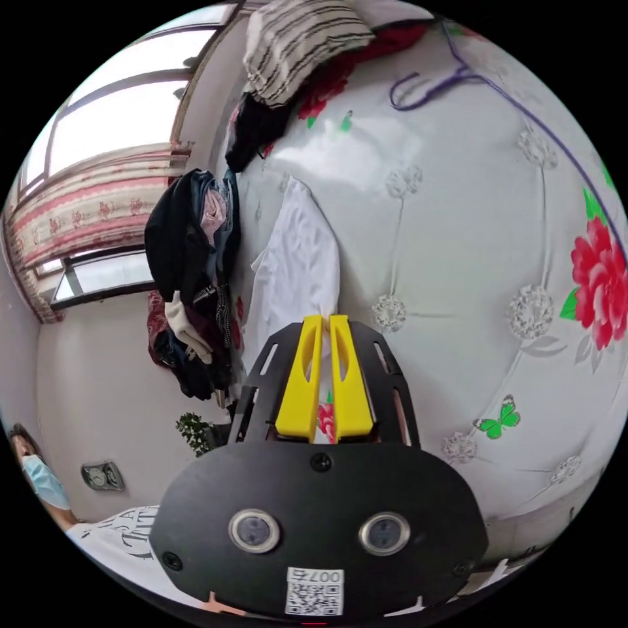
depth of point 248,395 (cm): 7.1
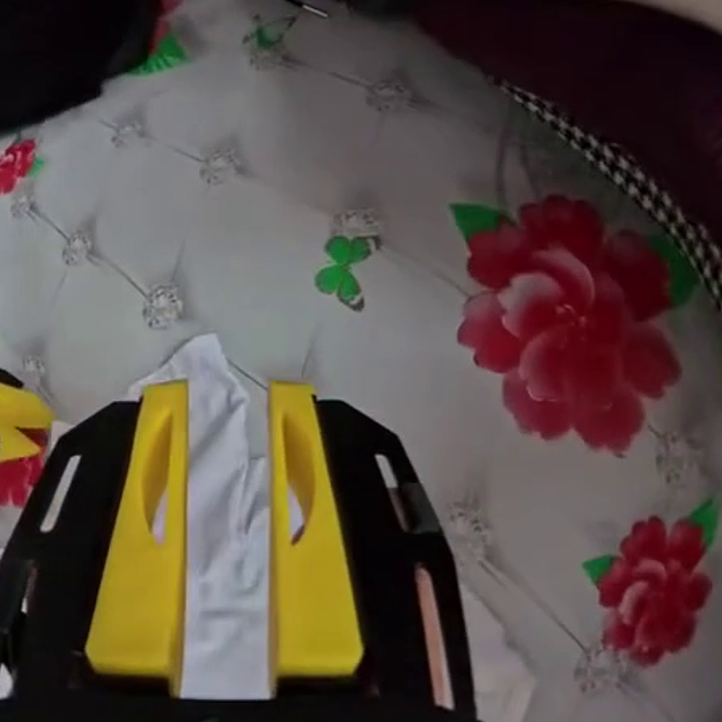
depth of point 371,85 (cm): 27.6
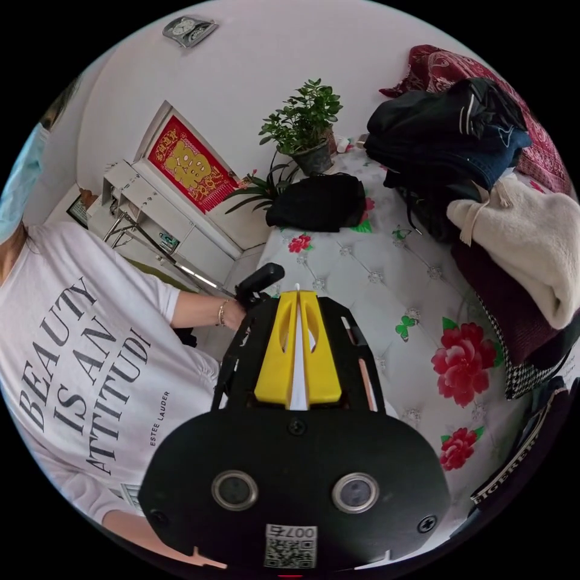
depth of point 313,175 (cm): 59.5
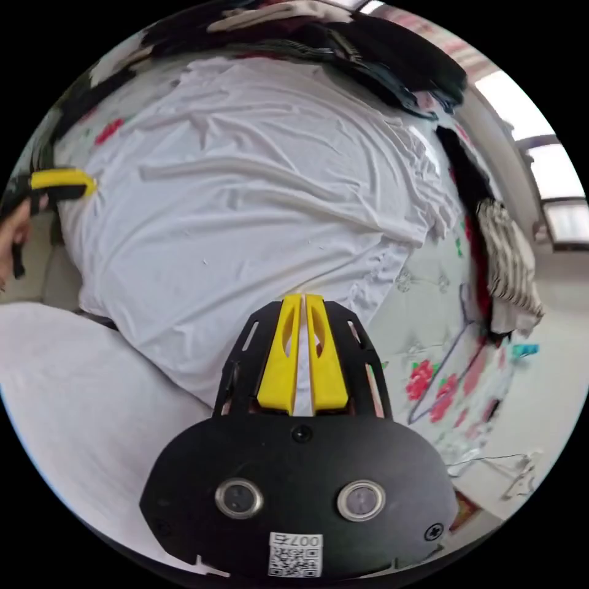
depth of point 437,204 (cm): 22.7
